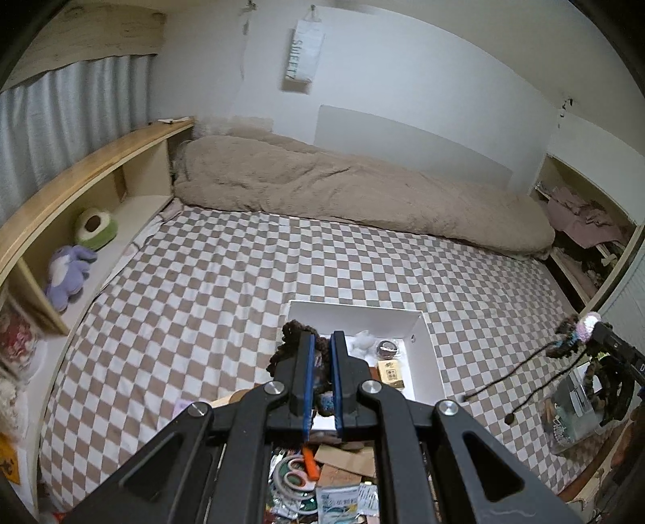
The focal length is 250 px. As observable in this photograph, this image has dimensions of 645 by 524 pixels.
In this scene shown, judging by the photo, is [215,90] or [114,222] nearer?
[114,222]

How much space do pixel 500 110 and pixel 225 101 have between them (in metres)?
1.391

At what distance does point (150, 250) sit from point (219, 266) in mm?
254

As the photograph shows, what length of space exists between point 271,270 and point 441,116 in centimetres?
106.9

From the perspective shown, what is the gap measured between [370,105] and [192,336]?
1126 mm

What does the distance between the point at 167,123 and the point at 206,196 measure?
0.416 m

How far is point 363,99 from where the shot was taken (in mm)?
893

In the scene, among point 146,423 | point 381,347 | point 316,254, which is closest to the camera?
point 146,423

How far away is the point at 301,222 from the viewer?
0.915m

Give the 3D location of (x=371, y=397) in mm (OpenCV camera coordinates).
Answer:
(17, 40, 74)

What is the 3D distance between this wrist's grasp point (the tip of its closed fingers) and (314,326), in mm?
441

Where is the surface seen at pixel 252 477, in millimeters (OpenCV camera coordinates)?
(-16, 48, 43)

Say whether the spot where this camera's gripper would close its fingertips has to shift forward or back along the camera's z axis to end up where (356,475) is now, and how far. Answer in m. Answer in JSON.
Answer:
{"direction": "forward", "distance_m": 0.195}

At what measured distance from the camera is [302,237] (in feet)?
2.778

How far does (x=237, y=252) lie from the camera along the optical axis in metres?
0.740

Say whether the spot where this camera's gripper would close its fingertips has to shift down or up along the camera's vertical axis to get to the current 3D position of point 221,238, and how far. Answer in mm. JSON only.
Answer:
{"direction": "up", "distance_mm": 161}

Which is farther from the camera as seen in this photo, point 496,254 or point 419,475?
point 496,254

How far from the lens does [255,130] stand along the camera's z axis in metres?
0.868

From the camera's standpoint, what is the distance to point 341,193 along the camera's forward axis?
934 mm

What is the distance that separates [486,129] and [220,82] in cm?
134.3

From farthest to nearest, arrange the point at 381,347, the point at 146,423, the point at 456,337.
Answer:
the point at 456,337 → the point at 381,347 → the point at 146,423

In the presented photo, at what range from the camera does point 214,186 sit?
2.734 ft

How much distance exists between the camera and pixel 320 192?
3.026ft

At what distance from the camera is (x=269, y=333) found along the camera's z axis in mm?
571

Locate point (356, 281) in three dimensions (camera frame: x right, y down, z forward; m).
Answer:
(0.107, 0.016, 0.734)

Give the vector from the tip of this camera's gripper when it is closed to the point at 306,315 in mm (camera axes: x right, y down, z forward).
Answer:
(-29, 52, 408)

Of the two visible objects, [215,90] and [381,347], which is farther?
[215,90]
